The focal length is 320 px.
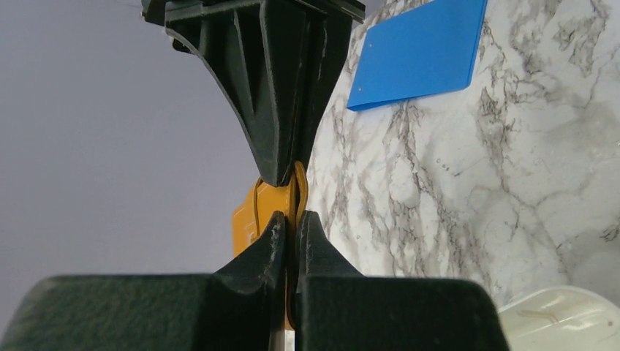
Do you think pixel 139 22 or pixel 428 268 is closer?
pixel 428 268

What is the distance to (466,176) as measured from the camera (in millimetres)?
364

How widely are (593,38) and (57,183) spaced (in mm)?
769

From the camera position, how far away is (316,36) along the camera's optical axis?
0.477 ft

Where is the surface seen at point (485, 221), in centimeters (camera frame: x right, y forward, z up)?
(18.1, 33.1, -4.4)

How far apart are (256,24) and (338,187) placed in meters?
0.44

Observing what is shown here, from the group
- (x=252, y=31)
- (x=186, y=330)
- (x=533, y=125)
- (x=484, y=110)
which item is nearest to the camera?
(x=186, y=330)

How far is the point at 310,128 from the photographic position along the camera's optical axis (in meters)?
0.15

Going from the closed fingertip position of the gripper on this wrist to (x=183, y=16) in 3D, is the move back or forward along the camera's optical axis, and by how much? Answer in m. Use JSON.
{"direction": "forward", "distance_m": 0.019}

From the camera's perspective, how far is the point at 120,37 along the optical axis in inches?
26.04

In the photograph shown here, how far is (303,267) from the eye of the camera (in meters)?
0.08

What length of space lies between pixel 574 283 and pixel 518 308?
0.250ft

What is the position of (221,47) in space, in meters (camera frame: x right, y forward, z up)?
(-0.048, 0.167, 0.069)

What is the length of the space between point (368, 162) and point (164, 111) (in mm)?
464

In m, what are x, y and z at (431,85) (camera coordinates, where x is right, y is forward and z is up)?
(0.167, 0.442, 0.132)

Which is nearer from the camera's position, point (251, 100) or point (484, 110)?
point (251, 100)

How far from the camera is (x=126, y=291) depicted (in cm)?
3.2

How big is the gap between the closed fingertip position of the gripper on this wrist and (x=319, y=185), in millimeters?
468

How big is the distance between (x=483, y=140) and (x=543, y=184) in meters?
0.08

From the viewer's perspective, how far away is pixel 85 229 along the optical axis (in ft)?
1.83

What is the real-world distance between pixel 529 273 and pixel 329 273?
0.948 ft

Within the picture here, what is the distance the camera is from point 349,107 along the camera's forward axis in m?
0.58

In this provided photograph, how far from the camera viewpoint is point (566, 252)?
26.6cm

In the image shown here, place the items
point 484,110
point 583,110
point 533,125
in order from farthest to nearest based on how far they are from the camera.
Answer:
1. point 484,110
2. point 533,125
3. point 583,110

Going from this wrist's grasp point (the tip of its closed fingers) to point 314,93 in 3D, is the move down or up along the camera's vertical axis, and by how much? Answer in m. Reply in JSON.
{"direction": "up", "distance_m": 0.059}

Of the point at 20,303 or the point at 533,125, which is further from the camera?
the point at 20,303

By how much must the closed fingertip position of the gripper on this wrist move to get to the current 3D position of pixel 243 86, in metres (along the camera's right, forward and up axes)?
(-0.028, 0.011, 0.066)
